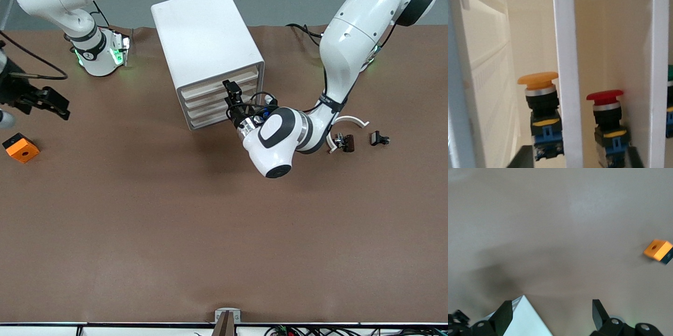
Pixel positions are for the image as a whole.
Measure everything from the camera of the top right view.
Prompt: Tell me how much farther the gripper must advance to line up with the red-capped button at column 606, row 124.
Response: 84 mm

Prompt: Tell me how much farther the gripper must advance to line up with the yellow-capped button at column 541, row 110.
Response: 57 mm

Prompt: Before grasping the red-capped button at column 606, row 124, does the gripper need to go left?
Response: no

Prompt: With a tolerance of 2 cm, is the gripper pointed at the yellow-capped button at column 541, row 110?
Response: no

